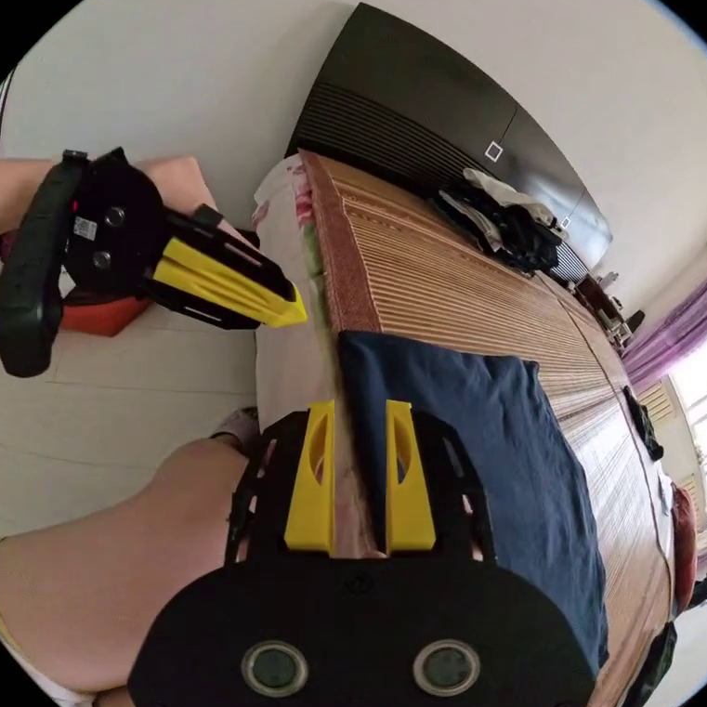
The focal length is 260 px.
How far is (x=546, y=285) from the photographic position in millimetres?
1057

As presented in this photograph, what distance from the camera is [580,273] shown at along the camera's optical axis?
1690 mm

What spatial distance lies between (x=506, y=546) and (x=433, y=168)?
4.174 feet

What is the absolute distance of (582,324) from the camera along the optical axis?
3.520 ft

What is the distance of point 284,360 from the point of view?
333mm

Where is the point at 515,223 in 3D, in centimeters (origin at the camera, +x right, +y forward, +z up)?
(52.8, 70.8, 44.1)

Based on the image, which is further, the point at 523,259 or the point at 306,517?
the point at 523,259

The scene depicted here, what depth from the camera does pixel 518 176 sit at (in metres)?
0.996

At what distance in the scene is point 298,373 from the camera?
1.010 feet

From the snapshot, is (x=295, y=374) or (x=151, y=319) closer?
(x=295, y=374)

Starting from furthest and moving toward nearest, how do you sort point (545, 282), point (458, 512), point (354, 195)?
point (545, 282) > point (354, 195) > point (458, 512)

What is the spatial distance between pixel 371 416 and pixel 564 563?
39.2cm

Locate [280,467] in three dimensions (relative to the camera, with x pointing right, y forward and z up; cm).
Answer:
(-2.4, 7.7, -3.6)

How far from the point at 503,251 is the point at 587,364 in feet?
1.757

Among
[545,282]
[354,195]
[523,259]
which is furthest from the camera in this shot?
[545,282]

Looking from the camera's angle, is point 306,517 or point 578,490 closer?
point 306,517

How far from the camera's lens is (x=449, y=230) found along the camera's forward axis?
2.552 ft

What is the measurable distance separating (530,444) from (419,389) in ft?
0.755

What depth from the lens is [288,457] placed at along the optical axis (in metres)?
0.081

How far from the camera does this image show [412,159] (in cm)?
90.4

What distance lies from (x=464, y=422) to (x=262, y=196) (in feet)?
2.646

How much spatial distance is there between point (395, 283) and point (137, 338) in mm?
952

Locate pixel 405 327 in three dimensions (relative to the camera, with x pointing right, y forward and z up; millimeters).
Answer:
(74, 365, 38)
